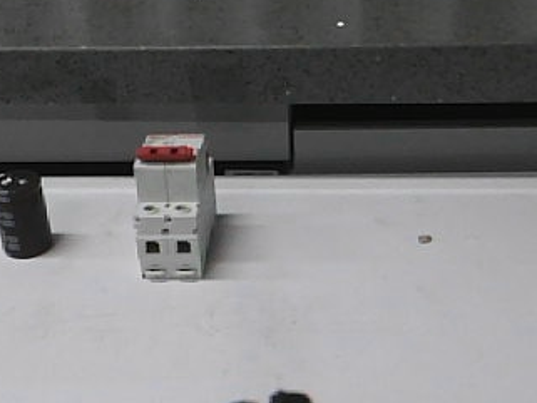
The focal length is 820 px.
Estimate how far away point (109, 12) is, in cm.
60.9
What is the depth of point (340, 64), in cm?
52.6
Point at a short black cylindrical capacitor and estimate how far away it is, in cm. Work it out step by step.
Location: (20, 213)
Opposite edges: (11, 172), (31, 258)
Size in the image = √((31 - 11)² + (258 - 172)²) = 88 px
True size ≈ 5.3 cm
Depth = focal length · true size / size in the image = 820 · 5.3 / 88 = 49.4 cm
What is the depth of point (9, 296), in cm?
46.3
